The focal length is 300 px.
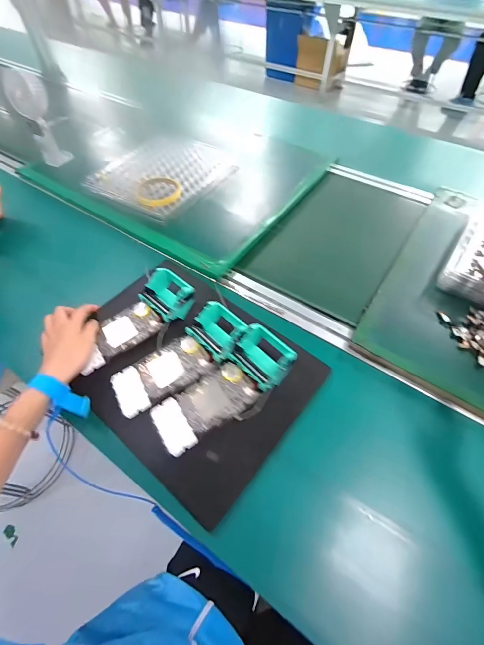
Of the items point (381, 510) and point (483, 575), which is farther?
point (381, 510)

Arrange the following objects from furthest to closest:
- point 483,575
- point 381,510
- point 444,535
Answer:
point 381,510 → point 444,535 → point 483,575

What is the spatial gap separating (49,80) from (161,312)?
52.17 inches

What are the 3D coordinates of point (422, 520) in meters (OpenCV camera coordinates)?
(0.213, 0.234, 0.350)

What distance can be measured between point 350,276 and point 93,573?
129.3 cm

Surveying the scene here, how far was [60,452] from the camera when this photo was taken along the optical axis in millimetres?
1039

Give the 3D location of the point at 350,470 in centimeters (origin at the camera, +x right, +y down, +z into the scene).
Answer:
(14.7, 20.0, 40.2)

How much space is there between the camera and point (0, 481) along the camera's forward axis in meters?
0.333

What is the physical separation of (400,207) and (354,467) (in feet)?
1.757

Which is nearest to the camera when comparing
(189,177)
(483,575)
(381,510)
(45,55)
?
(483,575)

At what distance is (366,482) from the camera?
39.2 cm

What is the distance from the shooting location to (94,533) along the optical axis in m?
1.075

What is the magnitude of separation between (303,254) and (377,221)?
163mm

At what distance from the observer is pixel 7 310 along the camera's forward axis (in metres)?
0.614

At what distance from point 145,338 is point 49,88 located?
4.492 feet

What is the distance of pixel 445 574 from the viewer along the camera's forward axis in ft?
1.044

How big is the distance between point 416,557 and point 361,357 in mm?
237

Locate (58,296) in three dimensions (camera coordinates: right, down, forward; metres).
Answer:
(-0.441, -0.063, 0.713)

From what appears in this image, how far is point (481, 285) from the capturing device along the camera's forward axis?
456 millimetres

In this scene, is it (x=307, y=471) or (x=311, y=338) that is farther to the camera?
(x=311, y=338)

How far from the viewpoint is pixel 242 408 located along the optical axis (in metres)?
0.373

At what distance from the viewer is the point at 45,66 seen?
1160 millimetres
